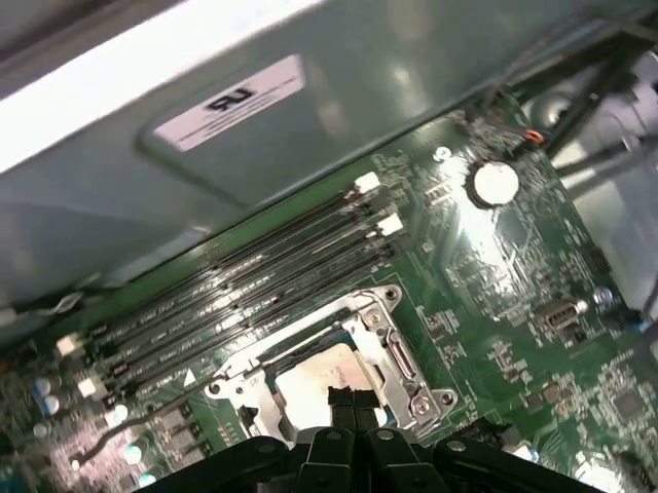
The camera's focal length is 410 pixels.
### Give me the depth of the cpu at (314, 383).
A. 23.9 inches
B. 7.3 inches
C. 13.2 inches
B

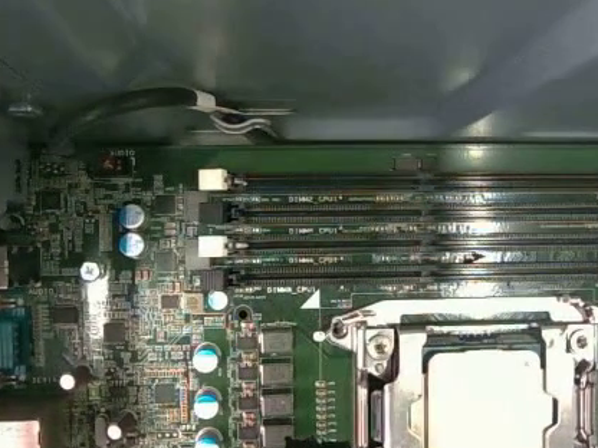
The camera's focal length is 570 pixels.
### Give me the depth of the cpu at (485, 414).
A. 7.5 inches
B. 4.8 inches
A

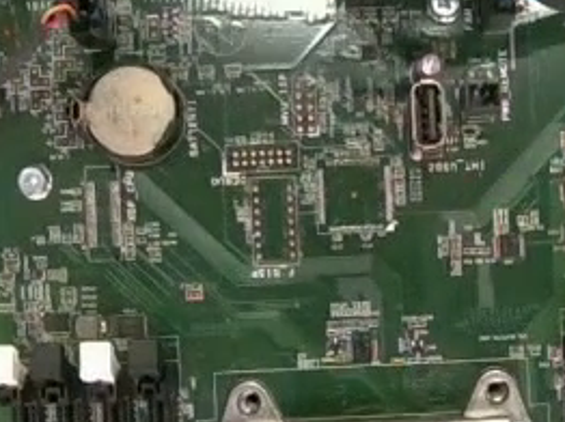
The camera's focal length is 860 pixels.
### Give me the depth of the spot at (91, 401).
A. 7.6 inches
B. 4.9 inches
A

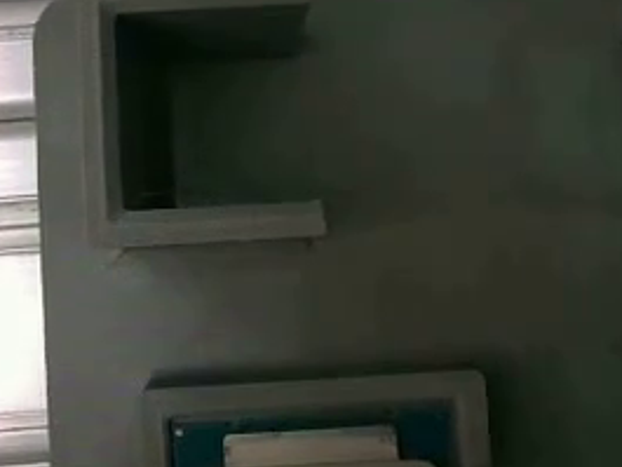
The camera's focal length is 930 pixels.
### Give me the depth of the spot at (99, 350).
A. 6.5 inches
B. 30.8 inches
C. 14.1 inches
A

